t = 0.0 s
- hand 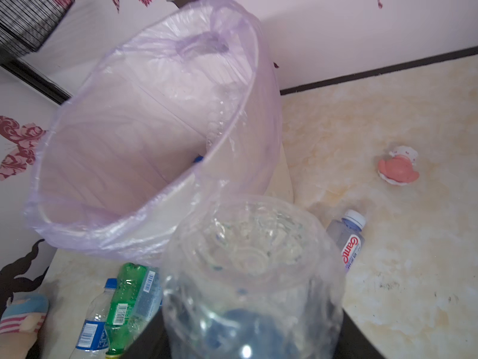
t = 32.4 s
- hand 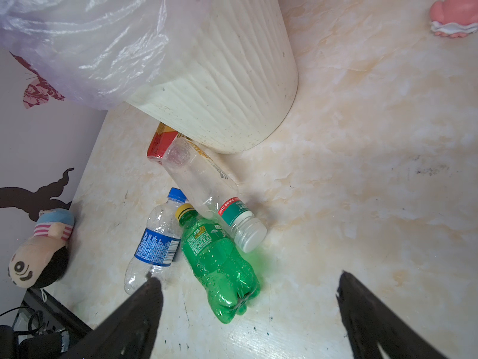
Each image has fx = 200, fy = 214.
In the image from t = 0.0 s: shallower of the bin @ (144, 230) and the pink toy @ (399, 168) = the bin
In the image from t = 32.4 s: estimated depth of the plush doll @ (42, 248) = 50.3 cm
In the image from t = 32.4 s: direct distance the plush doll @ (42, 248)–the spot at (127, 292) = 35.2 cm
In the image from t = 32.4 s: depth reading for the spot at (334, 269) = 22.3 cm
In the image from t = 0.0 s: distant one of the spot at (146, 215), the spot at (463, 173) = the spot at (463, 173)
